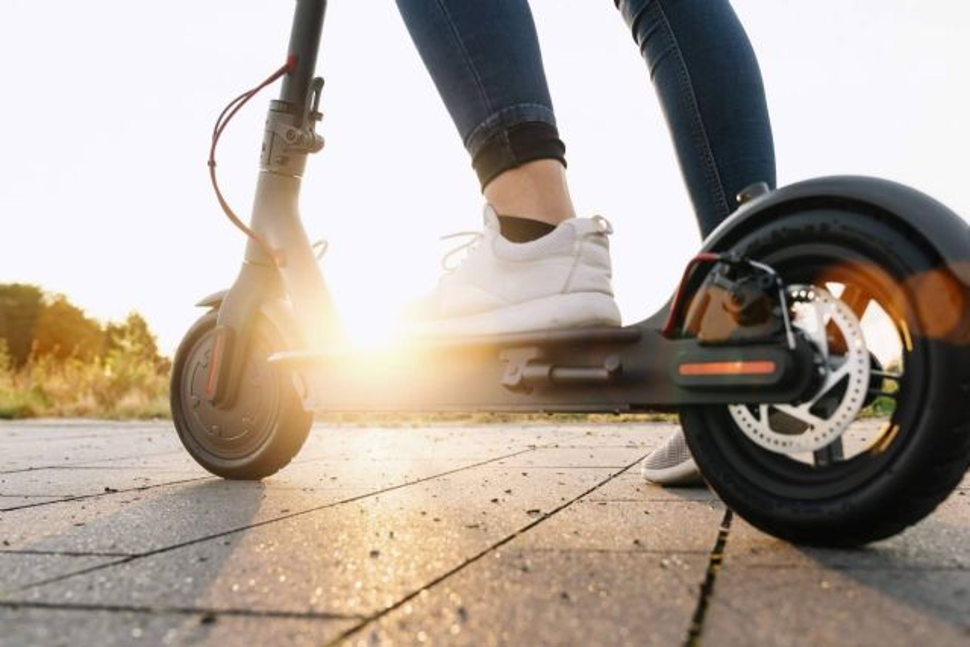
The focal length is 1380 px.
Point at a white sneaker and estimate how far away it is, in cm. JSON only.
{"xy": [523, 284], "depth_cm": 129.8}
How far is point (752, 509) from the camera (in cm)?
114.2
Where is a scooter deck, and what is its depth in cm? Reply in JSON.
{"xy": [543, 373], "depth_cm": 126.6}
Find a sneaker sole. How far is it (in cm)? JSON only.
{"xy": [531, 317], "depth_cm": 128.8}
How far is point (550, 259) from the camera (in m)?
1.281
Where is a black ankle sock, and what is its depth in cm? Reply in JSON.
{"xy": [523, 229], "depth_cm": 131.5}
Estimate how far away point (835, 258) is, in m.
1.120
